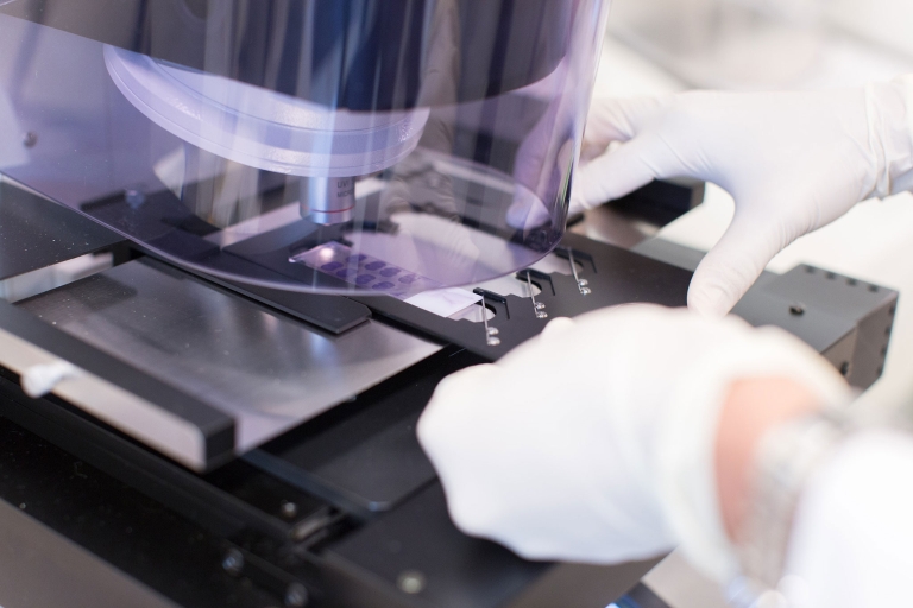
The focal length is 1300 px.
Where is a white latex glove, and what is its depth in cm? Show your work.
Location: (604, 432)
Edge pixels: (444, 486), (829, 365)
Size in the image = √((829 - 444)² + (486 - 365)²) = 404 px
Real size ≈ 11.7 cm
Distance = focal length · real size / size in the image = 1300 · 11.7 / 404 = 37.6 cm
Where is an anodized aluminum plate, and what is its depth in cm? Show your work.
Location: (227, 347)
Edge pixels: (17, 304), (430, 354)
Size in the image = √((430 - 17)² + (354 - 304)²) = 416 px
Real size ≈ 15.9 cm
Distance = focal length · real size / size in the image = 1300 · 15.9 / 416 = 49.7 cm
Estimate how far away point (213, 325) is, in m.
0.51
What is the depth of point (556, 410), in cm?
37.9
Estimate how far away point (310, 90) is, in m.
0.47
